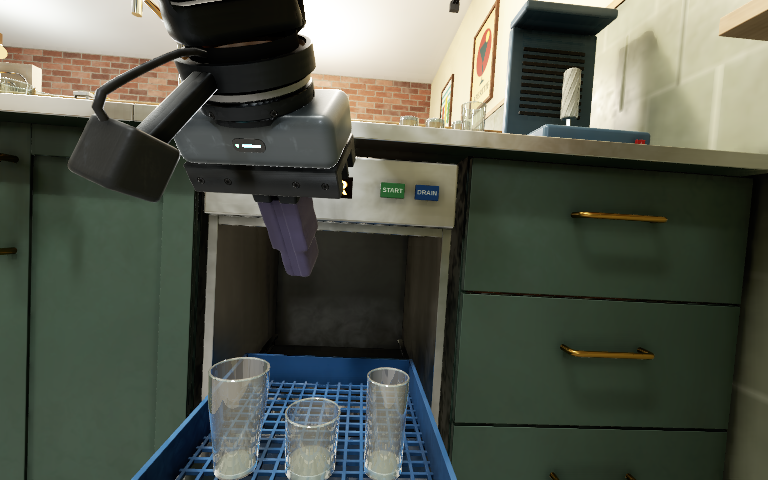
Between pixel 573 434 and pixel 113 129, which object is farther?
pixel 573 434

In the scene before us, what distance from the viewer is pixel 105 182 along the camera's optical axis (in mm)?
120

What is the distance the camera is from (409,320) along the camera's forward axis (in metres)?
1.055

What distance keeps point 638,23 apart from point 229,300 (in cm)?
137.0

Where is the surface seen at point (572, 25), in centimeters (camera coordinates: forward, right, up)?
(106.3, 57.7, 65.6)

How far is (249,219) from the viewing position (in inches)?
26.19

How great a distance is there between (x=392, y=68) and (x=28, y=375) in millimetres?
4276

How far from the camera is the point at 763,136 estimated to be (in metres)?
0.693

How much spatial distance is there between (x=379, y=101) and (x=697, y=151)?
4228 millimetres

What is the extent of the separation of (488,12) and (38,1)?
4.070m

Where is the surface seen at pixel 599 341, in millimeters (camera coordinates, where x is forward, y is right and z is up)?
(689, 427, -201)

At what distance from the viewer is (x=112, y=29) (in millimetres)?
3649

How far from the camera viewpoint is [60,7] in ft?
10.839

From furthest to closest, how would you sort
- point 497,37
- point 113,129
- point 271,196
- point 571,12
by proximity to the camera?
1. point 497,37
2. point 571,12
3. point 271,196
4. point 113,129

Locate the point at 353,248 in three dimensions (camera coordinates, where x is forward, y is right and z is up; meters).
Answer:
(1.181, -0.104, -0.029)

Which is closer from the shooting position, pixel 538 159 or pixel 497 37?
pixel 538 159

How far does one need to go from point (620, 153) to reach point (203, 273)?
81.1 cm

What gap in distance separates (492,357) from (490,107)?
199.9 cm

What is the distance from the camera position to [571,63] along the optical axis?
1.102 meters

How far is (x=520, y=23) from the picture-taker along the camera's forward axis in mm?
1069

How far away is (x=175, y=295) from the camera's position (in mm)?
634

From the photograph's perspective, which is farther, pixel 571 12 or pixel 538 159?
pixel 571 12

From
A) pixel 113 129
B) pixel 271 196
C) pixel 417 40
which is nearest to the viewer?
pixel 113 129
